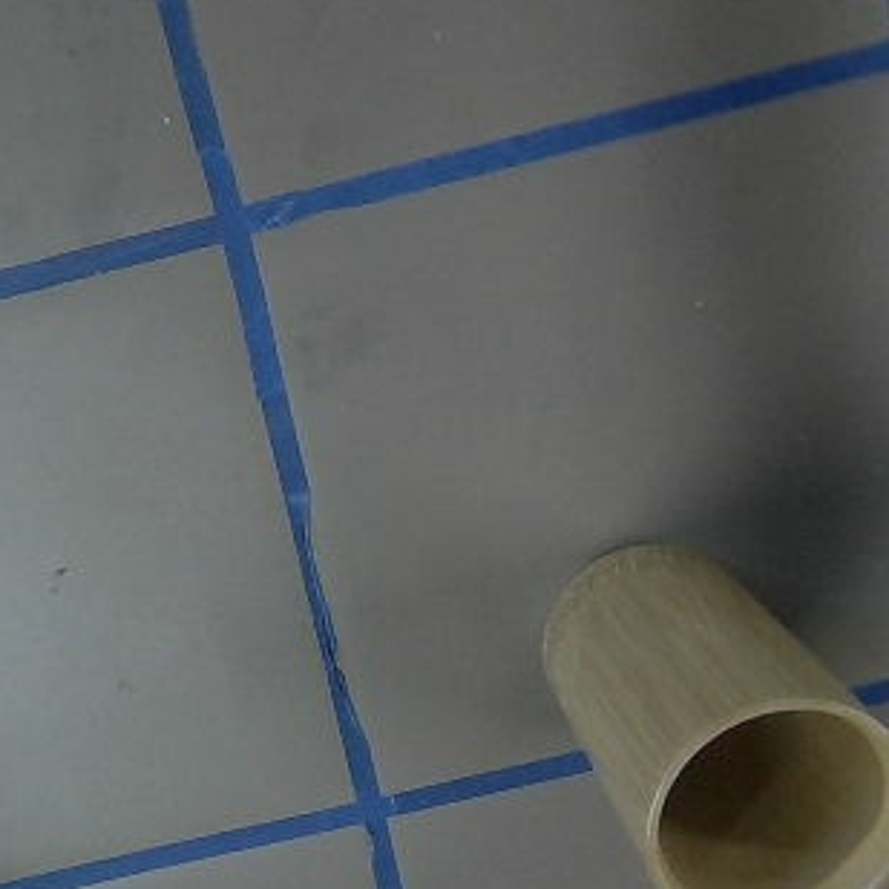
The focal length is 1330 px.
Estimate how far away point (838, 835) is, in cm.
43.1
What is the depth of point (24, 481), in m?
0.491
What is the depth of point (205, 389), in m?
0.483
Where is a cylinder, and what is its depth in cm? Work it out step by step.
Position in the image: (760, 795)
Edge pixels: (627, 829), (813, 653)
Size in pixels = sqrt((813 - 627)**2 + (829 - 653)**2) = 256 px
True size ~ 8.7 cm
Distance from the camera = focal length * true size / size in pixels = 1330 * 8.7 / 256 = 45.2 cm
